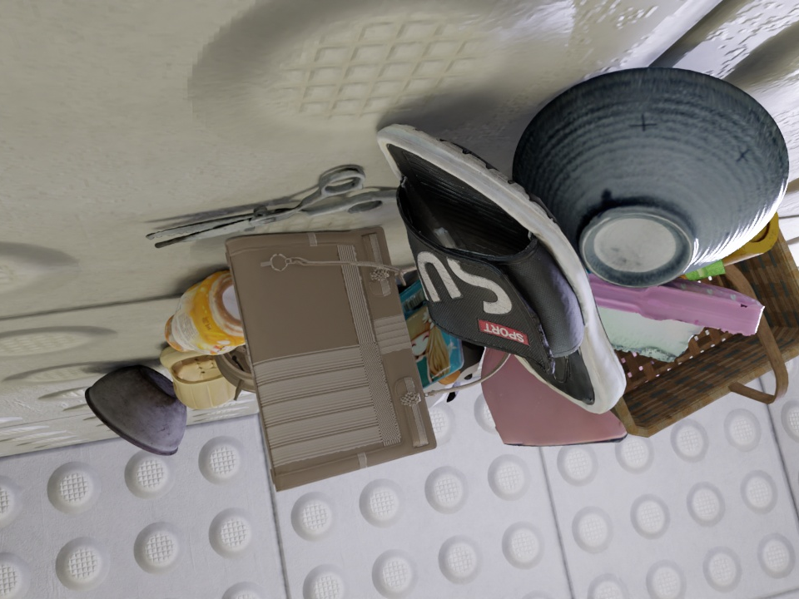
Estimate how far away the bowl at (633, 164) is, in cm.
39.1
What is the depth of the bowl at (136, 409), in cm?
102.0
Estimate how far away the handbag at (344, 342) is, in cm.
55.3
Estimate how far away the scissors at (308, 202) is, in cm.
48.3
